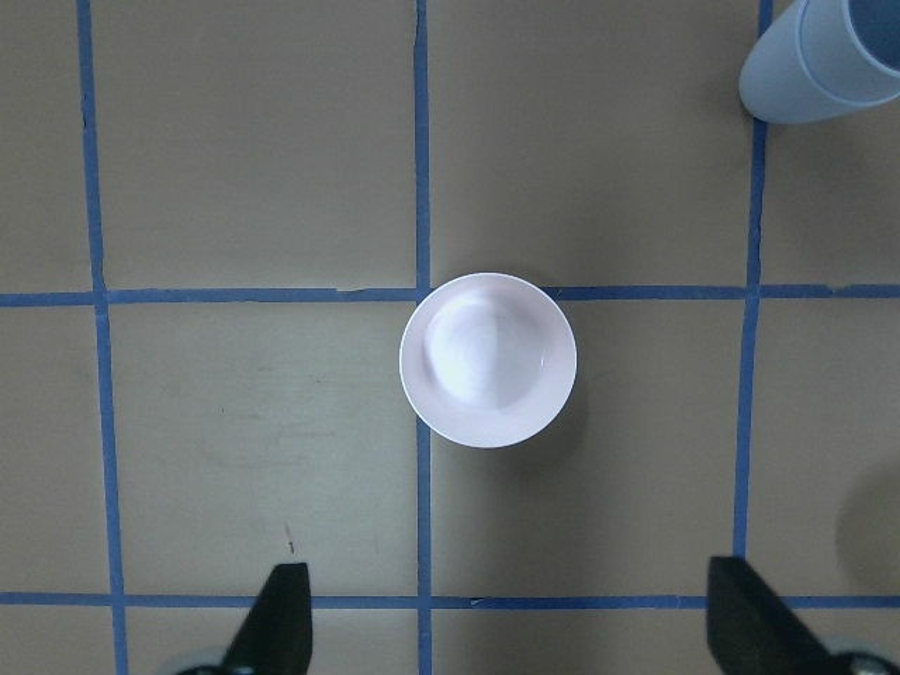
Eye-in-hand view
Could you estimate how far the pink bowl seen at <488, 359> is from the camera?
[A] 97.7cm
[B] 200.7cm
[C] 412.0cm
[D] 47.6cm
D

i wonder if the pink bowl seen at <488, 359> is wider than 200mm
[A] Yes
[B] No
B

